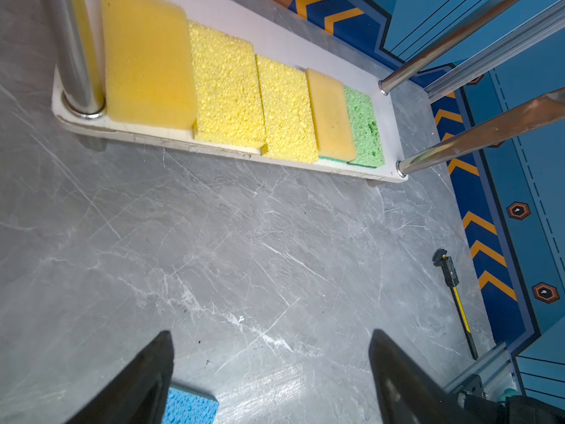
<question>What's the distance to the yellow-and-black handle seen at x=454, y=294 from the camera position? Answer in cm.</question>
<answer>57.9 cm</answer>
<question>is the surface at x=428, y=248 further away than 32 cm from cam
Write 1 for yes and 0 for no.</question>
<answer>1</answer>
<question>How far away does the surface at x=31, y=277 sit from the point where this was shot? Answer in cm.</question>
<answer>19.2 cm</answer>
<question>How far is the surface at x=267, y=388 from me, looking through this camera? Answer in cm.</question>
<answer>28.6 cm</answer>
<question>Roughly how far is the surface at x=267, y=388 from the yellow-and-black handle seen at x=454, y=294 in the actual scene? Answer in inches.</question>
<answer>20.2 in</answer>
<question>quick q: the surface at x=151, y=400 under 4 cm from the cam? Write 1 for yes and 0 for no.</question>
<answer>0</answer>
